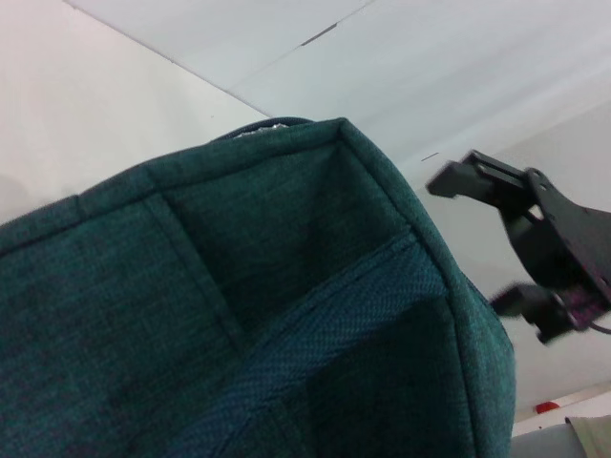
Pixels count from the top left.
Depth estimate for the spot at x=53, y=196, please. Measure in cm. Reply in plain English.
The range from the camera to the spot at x=53, y=196 is 34.0 cm.
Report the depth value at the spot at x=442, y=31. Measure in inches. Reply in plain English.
From where the picture was taken, the spot at x=442, y=31 is about 27.7 in away.
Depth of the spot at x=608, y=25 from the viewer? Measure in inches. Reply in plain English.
From the viewpoint of this photo, the spot at x=608, y=25 is 35.6 in away.
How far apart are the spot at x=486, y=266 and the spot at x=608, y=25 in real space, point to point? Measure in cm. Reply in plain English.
The distance of the spot at x=486, y=266 from the spot at x=608, y=25 is about 79.3 cm.
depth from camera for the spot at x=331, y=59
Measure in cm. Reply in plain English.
The spot at x=331, y=59 has a depth from the camera of 66.3 cm.
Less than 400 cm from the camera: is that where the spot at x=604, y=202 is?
yes
